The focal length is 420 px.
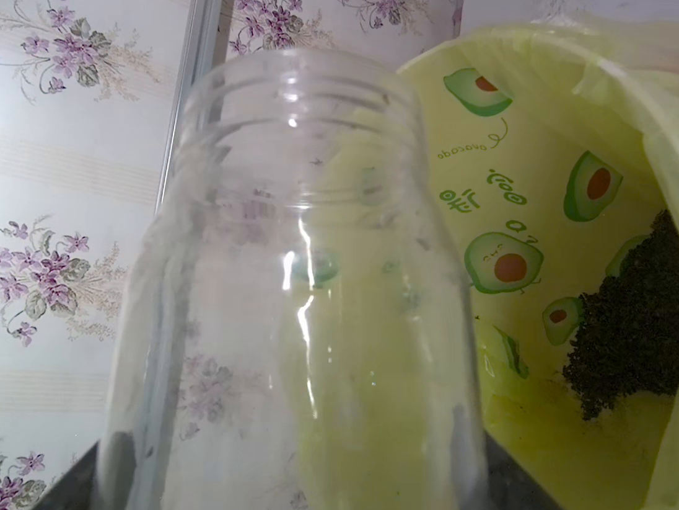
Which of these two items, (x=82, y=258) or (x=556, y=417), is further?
(x=82, y=258)

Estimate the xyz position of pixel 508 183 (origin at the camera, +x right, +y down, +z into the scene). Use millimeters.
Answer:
(117, -49, 307)

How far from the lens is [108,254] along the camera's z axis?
441mm

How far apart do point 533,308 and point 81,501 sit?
387 millimetres

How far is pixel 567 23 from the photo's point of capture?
19.4cm

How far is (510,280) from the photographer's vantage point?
386 millimetres

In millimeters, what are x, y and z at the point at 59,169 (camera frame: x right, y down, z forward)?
(-302, -86, 412)

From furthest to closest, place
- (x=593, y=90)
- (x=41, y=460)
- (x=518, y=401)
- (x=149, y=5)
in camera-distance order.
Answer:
1. (x=149, y=5)
2. (x=41, y=460)
3. (x=518, y=401)
4. (x=593, y=90)

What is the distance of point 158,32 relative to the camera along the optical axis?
1.493ft

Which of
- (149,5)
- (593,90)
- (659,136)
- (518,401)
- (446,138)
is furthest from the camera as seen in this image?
(149,5)

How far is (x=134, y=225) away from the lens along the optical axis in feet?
1.49

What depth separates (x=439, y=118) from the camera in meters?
0.27

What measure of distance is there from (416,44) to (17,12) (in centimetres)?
53.4

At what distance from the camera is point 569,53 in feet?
0.57

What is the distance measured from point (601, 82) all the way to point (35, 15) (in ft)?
1.68

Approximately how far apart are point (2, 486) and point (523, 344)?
511 millimetres

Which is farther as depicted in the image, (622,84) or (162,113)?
(162,113)

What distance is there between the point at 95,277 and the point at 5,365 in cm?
11.1

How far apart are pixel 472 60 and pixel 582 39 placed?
0.06 meters

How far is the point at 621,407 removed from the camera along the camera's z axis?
385 mm

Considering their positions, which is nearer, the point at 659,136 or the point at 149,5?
the point at 659,136

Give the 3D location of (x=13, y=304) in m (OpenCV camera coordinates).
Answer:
(-0.333, 0.047, 0.397)

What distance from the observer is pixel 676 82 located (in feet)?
0.56
